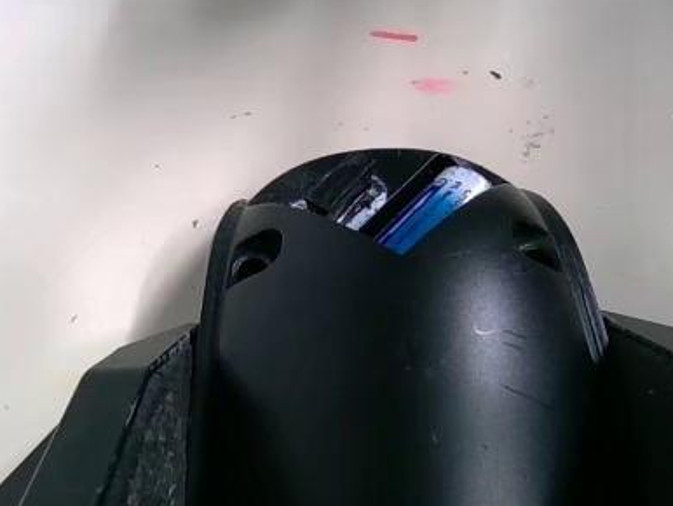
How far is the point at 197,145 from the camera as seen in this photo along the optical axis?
14.8 cm

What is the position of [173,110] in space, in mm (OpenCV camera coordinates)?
(-36, -32, 154)

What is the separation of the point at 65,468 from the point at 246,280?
42 mm

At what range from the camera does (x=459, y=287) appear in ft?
0.300

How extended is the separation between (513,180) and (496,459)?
0.258 feet

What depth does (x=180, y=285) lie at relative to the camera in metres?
0.126

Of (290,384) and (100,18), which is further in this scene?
(100,18)

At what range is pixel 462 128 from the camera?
15.3 centimetres

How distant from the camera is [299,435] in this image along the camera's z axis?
0.080m

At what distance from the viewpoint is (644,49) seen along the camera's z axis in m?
0.170

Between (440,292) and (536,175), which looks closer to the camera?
(440,292)

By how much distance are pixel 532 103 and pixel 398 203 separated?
0.228 ft

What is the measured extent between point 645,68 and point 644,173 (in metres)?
0.036

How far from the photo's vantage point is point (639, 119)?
0.511 ft

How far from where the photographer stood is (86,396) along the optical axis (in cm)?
7.0

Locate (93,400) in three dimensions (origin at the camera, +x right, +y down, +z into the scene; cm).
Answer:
(-2.4, 1.5, 6.9)

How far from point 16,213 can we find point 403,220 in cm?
8.1

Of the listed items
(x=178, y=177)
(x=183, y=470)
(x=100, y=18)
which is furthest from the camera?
(x=100, y=18)

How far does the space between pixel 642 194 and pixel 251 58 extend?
9.3cm

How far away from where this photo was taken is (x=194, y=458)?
8.4cm

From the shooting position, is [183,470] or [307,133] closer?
[183,470]

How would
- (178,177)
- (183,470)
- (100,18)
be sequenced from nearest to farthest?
(183,470)
(178,177)
(100,18)

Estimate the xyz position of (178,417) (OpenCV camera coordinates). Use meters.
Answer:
(-0.019, 0.020, 0.082)
